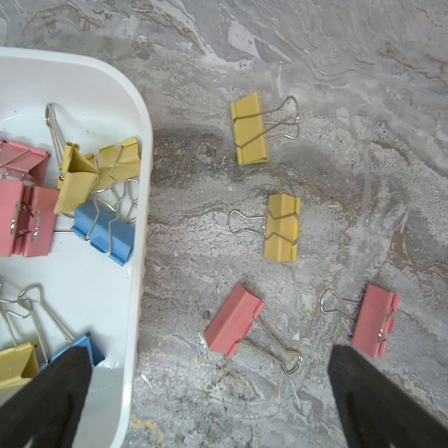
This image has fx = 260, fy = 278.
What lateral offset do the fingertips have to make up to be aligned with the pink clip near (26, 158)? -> Left by 14.7 cm.
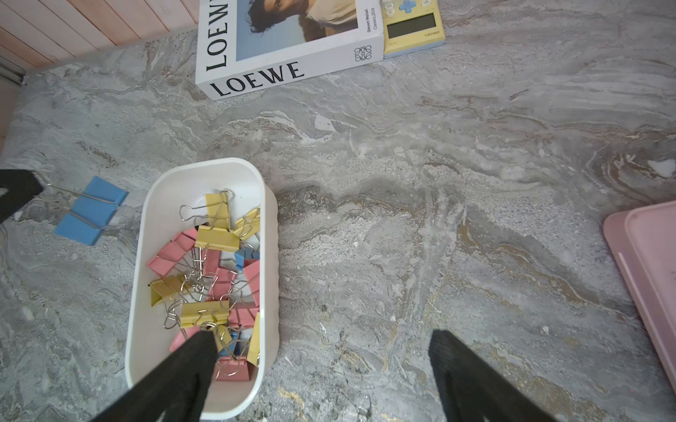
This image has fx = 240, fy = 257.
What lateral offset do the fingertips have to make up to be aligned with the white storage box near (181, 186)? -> Left by 19.0 cm.
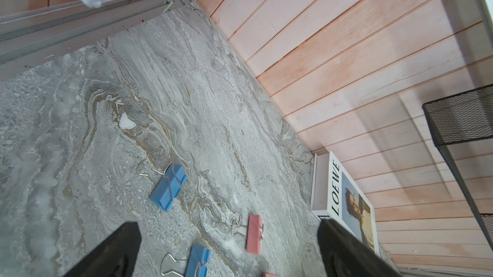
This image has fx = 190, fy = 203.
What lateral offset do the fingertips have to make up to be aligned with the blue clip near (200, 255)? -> Left by 3.5 cm.
